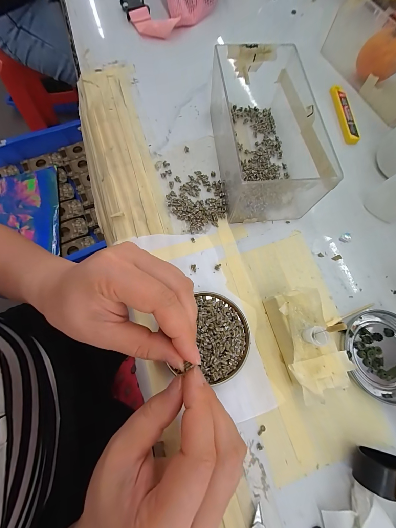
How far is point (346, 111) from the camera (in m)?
0.301
